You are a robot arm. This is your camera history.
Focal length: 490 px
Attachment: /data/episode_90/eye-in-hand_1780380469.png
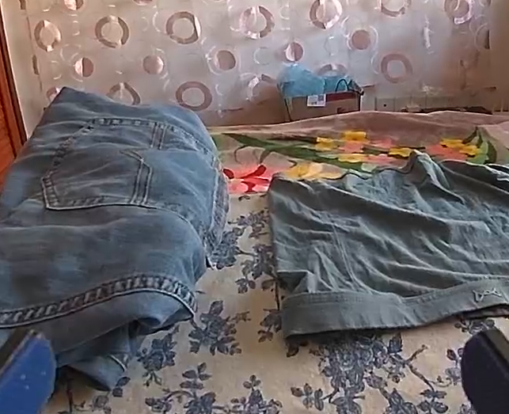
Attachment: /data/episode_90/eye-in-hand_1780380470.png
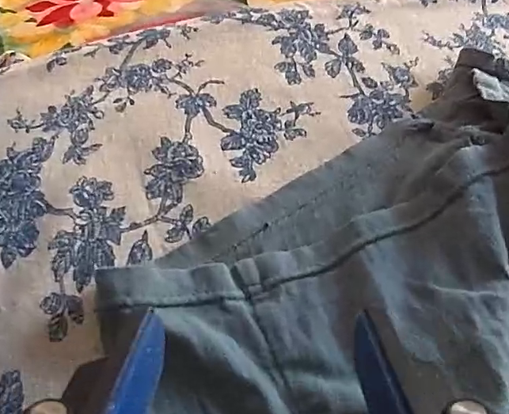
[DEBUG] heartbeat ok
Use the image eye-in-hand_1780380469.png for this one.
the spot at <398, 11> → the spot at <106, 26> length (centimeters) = 133
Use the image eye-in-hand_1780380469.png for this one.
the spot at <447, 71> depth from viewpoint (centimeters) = 211
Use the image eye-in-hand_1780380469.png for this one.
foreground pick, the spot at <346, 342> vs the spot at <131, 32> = spot at <346, 342>
